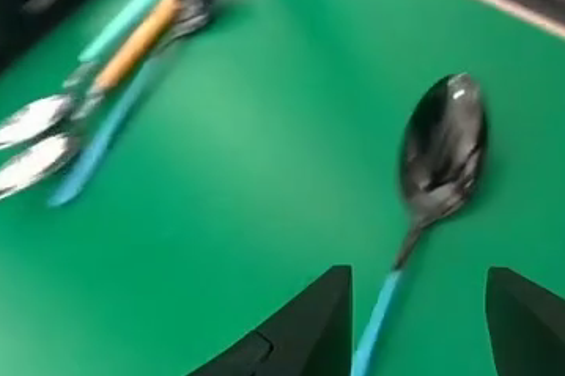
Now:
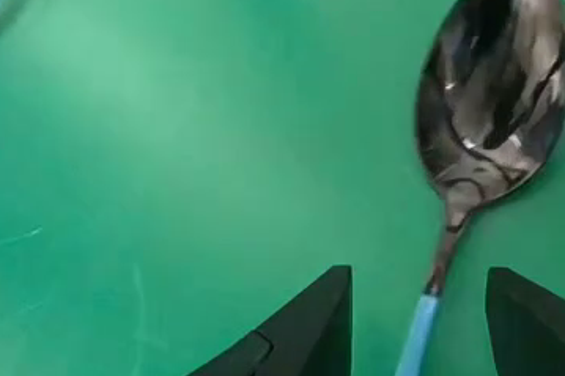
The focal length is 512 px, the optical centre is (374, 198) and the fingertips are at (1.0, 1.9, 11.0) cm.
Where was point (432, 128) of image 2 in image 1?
[407, 170]
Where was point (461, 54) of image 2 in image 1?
[418, 135]
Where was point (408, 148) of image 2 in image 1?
[395, 182]
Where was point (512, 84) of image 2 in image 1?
[449, 151]
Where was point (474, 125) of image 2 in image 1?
[424, 175]
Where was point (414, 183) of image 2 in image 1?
[396, 204]
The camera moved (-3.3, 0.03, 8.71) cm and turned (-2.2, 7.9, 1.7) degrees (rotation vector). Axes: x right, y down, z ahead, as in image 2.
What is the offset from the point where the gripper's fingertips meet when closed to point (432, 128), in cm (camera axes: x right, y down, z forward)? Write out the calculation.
Same point in image 1: (407, 170)
Lens distortion: small
Without the rotation = (407, 170) rotated by (2.2, -7.9, -1.7) degrees = (335, 150)
Parallax in x = 335 - 432 = -97 px
Pixels from centre = 335 - 374 = -39 px
Depth = (focal length · move right - pixels from centre · move ahead) / parallax = (512 · (-3.3) - (-39) · 8.71) / (-97) = (-1689.6 - (-339.69)) / (-97) = -1349.91 / (-97) = 13.9 cm
Right of the camera = (x - centre x) · depth / focal length = (432 - 374) · 13.9 / 512 = 1.6 cm
Down from the camera = (y - centre y) · depth / focal length = (128 - 198) · 13.9 / 512 = -1.9 cm
Offset = (right, down, depth) - fingertips = (1.6, -1.9, 13.9) - (1.0, 1.9, 11.0) = (0.6, -3.8, 2.9) cm
Would closing now pinch that exact spot? no
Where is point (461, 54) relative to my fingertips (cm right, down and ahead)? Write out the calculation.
Same point in image 1: (418, 135)
Lens distortion: small
Without the rotation = (418, 135) rotated by (2.2, -7.9, -1.7) degrees = (345, 115)
Parallax in x = 345 - 461 = -116 px
Pixels from centre = 345 - 374 = -29 px
Depth = (focal length · move right - pixels from centre · move ahead) / parallax = (512 · (-3.3) - (-29) · 8.71) / (-116) = (-1689.6 - (-252.59)) / (-116) = -1437.01 / (-116) = 12.4 cm
Right of the camera = (x - centre x) · depth / focal length = (461 - 374) · 12.4 / 512 = 2.1 cm
Down from the camera = (y - centre y) · depth / focal length = (54 - 198) · 12.4 / 512 = -3.5 cm
Offset = (right, down, depth) - fingertips = (2.1, -3.5, 12.4) - (1.0, 1.9, 11.0) = (1.1, -5.4, 1.4) cm
Would closing now pinch that exact spot? no
